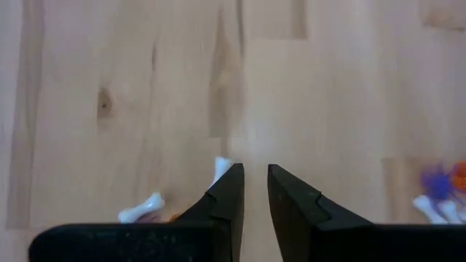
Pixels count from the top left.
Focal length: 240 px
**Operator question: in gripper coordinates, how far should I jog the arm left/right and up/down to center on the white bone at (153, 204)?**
left: 5.6 cm, down: 2.7 cm

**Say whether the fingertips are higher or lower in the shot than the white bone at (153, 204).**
higher

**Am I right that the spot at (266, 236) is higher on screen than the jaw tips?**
no

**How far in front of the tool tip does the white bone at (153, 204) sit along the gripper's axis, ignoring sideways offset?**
~1.3 cm

